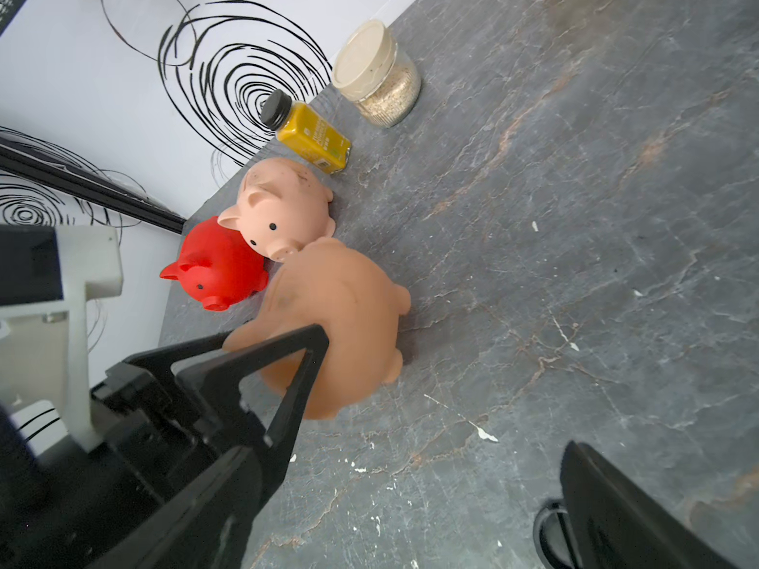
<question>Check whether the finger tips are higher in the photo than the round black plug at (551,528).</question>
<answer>Yes.</answer>
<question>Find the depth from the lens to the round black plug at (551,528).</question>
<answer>That's 19.6 centimeters.</answer>
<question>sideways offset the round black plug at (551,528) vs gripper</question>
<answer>8.4 centimeters to the right to line up with the round black plug at (551,528).</answer>
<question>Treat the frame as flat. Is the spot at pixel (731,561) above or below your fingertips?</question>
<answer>The spot at pixel (731,561) appears below the fingertips in the frame.</answer>
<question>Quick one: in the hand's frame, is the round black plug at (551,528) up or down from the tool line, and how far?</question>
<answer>Around 12.6 centimeters down, I think.</answer>
